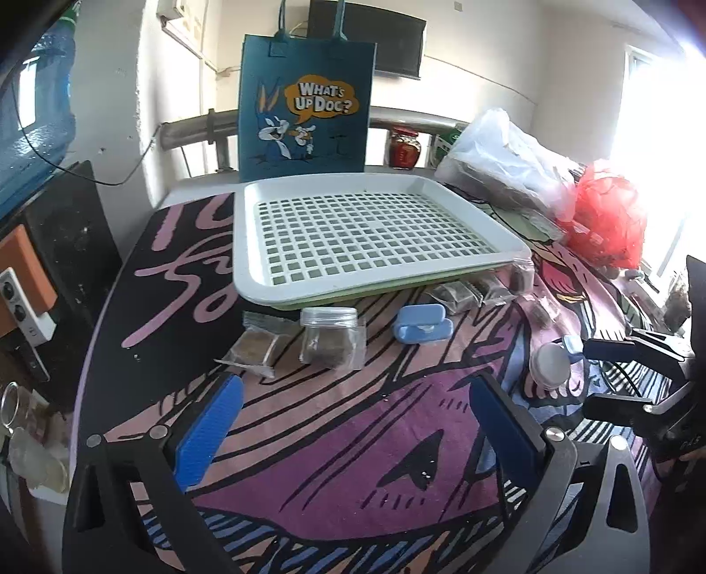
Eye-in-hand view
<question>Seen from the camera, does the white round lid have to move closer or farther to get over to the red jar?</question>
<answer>Farther</answer>
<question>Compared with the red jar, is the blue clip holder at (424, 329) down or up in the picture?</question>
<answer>Down</answer>
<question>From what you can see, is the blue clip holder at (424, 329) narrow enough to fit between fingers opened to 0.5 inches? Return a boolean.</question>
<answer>False</answer>
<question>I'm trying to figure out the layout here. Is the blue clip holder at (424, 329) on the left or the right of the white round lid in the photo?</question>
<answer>Left</answer>
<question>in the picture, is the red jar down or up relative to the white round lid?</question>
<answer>Up</answer>
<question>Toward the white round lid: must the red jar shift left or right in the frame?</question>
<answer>Right</answer>
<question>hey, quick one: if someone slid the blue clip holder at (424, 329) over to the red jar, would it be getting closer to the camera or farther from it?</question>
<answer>Farther</answer>
